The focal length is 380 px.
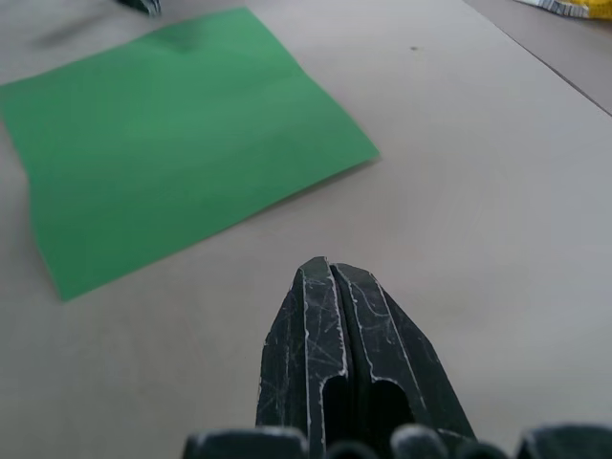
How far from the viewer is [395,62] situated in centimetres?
20.8

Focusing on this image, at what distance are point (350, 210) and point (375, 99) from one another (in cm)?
7.0

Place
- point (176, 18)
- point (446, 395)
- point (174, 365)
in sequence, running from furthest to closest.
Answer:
point (176, 18) → point (174, 365) → point (446, 395)

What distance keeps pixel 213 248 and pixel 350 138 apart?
82 mm

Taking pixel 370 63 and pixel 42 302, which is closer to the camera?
pixel 42 302

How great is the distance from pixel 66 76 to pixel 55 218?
92mm

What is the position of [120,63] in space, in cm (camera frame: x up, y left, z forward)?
(8.9, 10.1, 20.2)

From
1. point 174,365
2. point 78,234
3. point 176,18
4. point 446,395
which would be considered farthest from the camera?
point 176,18

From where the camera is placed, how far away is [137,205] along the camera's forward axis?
0.156 m

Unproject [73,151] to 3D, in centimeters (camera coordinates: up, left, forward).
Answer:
(3.5, 10.7, 17.0)

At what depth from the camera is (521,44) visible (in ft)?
0.722

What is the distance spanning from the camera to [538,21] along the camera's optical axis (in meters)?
0.232

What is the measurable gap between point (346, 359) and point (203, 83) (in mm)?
173

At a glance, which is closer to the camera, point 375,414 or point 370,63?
point 375,414

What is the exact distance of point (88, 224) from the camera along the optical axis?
151 millimetres

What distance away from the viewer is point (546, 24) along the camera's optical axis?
0.231 m

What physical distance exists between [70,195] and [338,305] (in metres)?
0.140

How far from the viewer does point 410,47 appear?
215mm

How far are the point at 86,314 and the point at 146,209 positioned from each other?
46 millimetres

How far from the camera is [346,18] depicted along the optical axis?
8.98 inches

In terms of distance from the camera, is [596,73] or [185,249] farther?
[596,73]

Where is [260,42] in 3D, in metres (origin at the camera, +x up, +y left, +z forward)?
(0.106, 0.026, 0.214)

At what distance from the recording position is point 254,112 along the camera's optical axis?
0.184m
